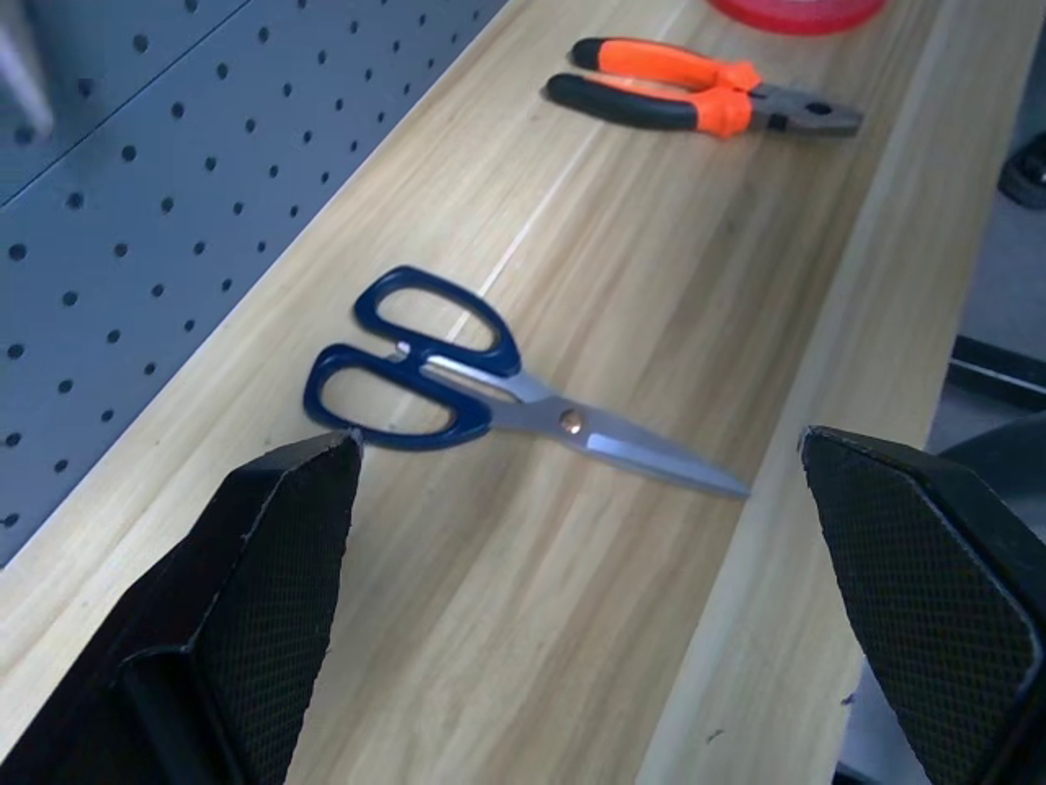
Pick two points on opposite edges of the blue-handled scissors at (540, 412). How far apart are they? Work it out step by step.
Actual size: about 15.1 cm
Opposite edges: (395, 356), (747, 492)
Size in the image = sqrt((747 - 395)^2 + (492 - 356)^2) = 377 px
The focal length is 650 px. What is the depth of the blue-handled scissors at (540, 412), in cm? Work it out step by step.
Depth = focal length * actual size / size in the image = 650 * 15.1 / 377 = 26.0 cm
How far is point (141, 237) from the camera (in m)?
0.235
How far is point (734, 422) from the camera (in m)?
0.259
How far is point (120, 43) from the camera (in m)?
0.198
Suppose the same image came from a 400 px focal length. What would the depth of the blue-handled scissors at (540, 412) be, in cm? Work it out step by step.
Depth = focal length * actual size / size in the image = 400 * 15.1 / 377 = 16.0 cm
